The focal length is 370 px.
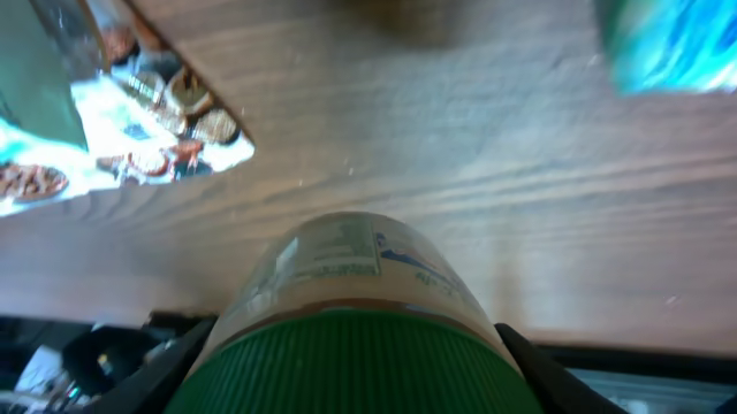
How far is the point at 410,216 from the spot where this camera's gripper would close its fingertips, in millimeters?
122

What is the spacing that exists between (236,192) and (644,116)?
8.04 inches

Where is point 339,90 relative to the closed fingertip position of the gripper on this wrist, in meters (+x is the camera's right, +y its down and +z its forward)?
(-0.011, -0.083, 0.061)

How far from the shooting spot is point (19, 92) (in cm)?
10.9

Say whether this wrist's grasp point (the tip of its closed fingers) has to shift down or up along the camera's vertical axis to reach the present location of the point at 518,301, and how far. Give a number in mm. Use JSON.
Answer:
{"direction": "down", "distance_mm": 32}

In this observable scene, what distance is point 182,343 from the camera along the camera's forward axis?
76 millimetres

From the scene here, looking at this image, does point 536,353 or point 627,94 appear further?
point 627,94

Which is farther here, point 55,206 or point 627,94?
point 55,206

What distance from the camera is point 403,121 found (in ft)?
0.532

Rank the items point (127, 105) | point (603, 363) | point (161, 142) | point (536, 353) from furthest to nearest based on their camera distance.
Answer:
1. point (603, 363)
2. point (161, 142)
3. point (127, 105)
4. point (536, 353)

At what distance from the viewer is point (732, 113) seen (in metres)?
0.131

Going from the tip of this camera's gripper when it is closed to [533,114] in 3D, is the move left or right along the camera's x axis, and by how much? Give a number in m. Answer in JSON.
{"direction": "right", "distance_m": 0.067}

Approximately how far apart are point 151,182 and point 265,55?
3.78 inches

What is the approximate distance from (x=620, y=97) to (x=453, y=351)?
0.411ft

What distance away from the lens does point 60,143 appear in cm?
11.7

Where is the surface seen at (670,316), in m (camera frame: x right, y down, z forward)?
(0.194, 0.071, 0.234)

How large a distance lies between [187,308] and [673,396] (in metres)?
0.454

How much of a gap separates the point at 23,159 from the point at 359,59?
0.121 meters

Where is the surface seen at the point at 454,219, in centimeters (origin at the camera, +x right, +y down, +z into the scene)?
(4.9, 0.8, 20.5)

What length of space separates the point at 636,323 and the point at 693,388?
8.8 cm

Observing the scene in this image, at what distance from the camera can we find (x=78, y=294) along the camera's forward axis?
0.458m

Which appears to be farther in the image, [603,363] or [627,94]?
[603,363]

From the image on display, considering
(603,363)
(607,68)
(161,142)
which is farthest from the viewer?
(603,363)

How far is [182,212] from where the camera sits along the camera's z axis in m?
0.257

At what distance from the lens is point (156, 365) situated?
0.222 ft

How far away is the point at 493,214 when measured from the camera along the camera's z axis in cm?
19.5

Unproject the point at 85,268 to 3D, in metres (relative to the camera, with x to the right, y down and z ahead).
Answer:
(-0.286, 0.065, 0.379)
